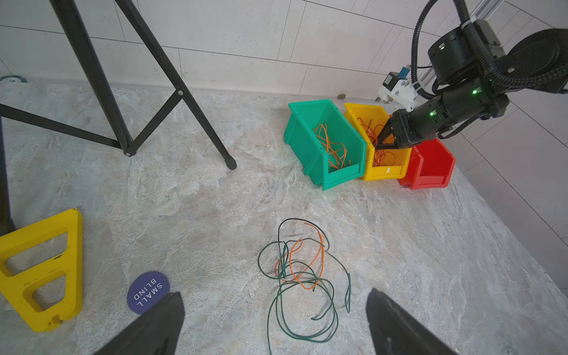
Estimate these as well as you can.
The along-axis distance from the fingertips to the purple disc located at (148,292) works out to 10.7 cm.
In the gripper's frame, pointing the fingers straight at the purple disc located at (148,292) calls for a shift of 16.4 cm left and 14.0 cm down.
